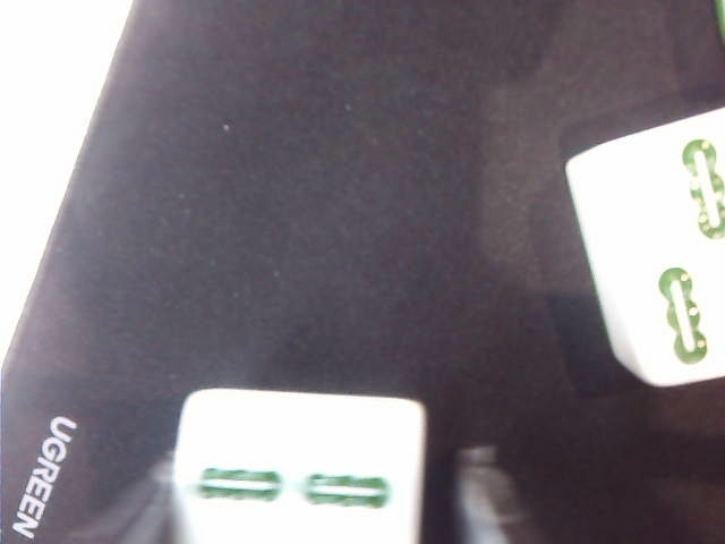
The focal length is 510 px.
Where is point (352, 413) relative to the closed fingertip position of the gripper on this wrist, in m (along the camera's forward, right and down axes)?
(-0.002, 0.006, -0.013)

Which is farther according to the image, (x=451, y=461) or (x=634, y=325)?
(x=451, y=461)

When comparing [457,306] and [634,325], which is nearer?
[634,325]

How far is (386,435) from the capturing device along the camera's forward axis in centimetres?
9.2

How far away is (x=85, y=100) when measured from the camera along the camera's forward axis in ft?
0.41

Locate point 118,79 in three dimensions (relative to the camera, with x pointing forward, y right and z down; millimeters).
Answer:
(121, -59, -45)

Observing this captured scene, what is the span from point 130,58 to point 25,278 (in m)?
0.06

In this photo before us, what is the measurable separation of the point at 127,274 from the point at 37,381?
0.125 ft

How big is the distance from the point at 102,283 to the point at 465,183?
0.09 metres

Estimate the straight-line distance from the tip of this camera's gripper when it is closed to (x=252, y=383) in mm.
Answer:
36

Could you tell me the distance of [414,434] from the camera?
0.304 ft

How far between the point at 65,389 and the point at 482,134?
0.389ft

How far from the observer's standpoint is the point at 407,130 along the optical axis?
112 mm

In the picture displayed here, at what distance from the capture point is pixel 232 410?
0.09 metres

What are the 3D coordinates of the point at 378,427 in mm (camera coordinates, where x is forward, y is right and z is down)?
(92, 1, 28)

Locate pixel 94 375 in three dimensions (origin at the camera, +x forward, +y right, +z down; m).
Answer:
(0.129, -0.069, 0.025)

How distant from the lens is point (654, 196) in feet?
0.28

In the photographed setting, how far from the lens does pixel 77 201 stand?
12.5cm

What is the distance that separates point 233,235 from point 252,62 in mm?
39

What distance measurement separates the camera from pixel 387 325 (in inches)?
4.59

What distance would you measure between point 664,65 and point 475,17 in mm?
39

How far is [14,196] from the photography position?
5.14 inches

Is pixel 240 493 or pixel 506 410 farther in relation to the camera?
pixel 506 410

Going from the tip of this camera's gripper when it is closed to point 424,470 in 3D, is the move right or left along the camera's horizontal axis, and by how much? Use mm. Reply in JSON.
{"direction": "right", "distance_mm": 21}
